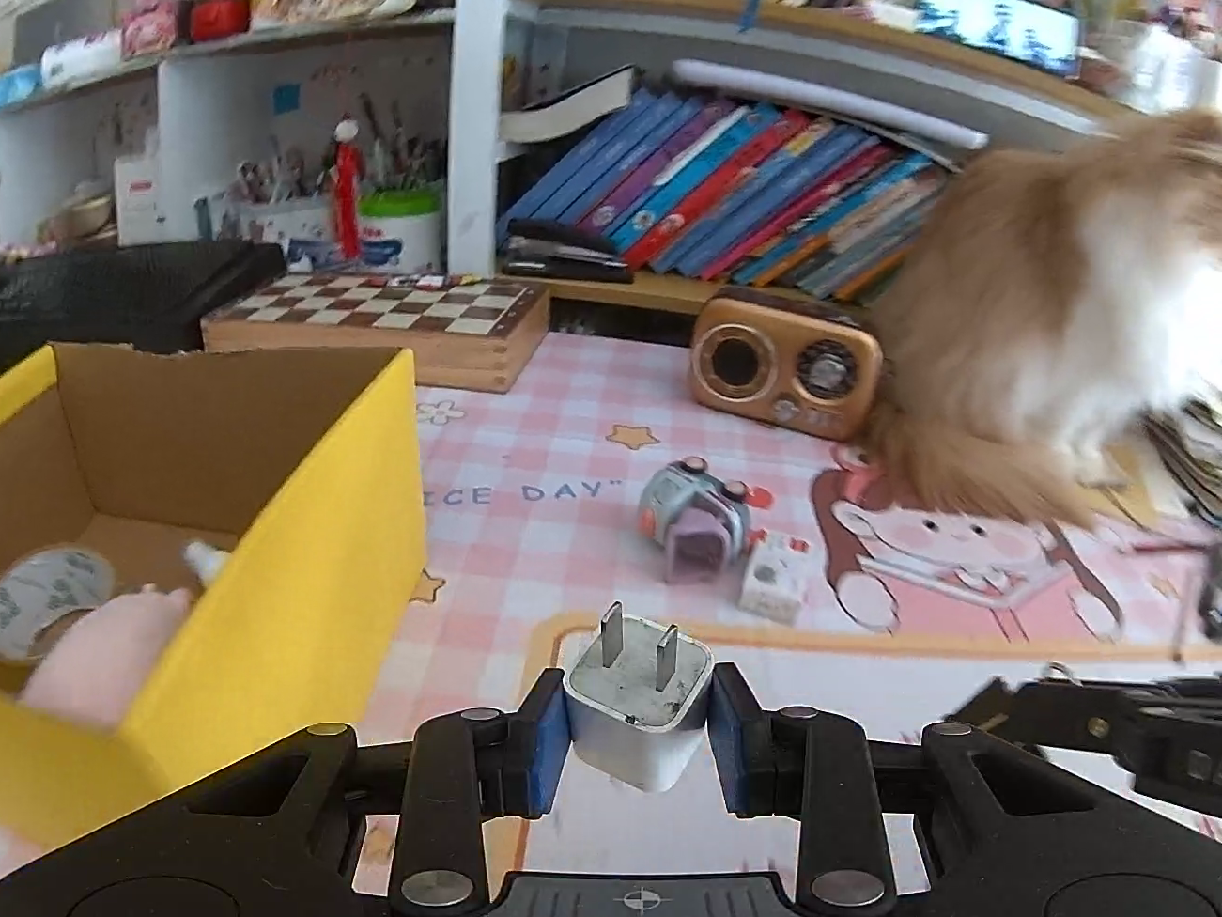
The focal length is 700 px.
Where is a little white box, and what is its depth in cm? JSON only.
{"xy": [776, 580], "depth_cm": 35.2}
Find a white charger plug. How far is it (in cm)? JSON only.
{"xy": [640, 711], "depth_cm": 13.3}
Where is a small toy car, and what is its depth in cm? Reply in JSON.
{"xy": [696, 514], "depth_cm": 36.0}
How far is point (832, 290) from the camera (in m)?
0.693
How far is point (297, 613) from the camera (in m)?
0.205
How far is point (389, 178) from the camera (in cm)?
73.3
